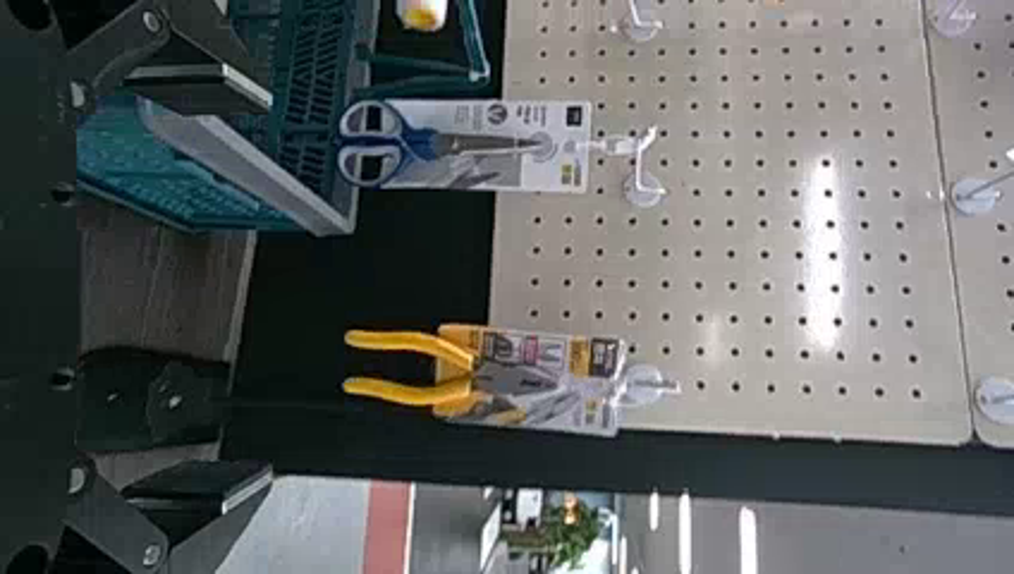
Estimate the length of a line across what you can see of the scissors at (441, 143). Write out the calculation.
Actual span ≈ 16.6 cm
Opposite edges: (338, 143), (541, 143)
Span in the image = 541 - 338 = 203 px
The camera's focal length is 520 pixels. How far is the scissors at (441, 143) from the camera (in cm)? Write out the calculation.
Depth = focal length * actual span / span in the image = 520 * 16.6 / 203 = 42.5 cm
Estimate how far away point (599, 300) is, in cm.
46.2
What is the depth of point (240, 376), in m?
0.518
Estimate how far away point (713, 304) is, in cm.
45.2
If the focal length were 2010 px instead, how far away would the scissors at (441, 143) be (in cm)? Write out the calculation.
Depth = focal length * actual span / span in the image = 2010 * 16.6 / 203 = 164.4 cm
